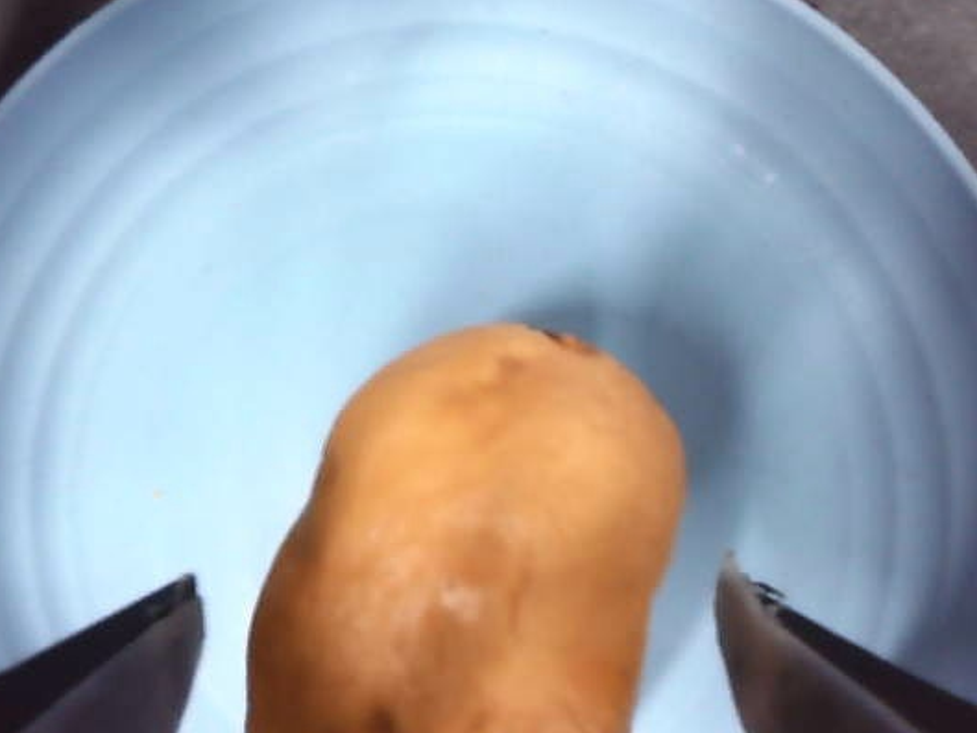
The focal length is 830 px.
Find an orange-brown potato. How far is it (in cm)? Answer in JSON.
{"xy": [446, 647], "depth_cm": 10.2}
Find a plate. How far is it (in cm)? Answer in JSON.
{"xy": [229, 200], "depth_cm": 15.3}
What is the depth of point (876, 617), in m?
0.150
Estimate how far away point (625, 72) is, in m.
0.142
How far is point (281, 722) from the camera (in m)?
0.106
